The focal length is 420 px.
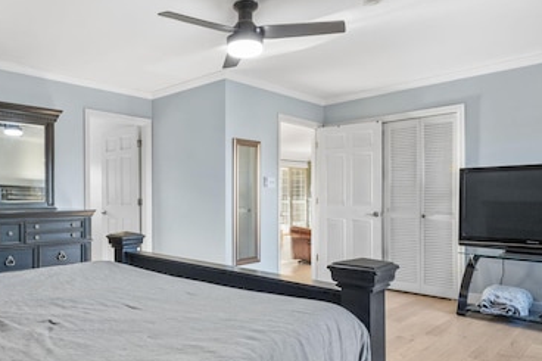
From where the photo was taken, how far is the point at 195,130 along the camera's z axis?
4.75 m

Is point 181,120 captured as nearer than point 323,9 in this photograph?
No

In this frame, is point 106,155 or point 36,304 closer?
point 36,304

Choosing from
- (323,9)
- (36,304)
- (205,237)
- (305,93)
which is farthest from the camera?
(305,93)

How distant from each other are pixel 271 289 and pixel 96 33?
8.52ft

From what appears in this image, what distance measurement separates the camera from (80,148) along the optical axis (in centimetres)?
442

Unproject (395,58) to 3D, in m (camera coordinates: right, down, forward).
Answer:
(1.15, -1.15, 4.29)

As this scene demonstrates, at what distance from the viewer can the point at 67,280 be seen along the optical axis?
6.58ft

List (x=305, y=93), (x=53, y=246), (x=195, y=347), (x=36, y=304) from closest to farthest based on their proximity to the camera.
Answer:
(x=195, y=347), (x=36, y=304), (x=53, y=246), (x=305, y=93)

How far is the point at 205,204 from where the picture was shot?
4609mm

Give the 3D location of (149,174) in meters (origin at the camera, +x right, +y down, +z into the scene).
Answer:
(-1.54, -0.07, 5.13)

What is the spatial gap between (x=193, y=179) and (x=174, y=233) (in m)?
0.72

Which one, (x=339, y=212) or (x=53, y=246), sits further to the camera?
(x=339, y=212)

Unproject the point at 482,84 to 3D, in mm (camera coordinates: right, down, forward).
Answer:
(2114, -963, 4726)

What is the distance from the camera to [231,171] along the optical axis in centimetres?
454

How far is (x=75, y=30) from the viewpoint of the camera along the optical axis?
10.6ft

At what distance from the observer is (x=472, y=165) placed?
473cm

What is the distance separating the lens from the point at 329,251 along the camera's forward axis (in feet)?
18.4

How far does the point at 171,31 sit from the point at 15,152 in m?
1.99

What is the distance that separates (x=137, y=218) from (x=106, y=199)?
70 centimetres

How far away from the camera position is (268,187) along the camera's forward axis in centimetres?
502

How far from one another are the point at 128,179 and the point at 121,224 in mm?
609

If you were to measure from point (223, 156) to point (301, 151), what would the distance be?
5109 mm
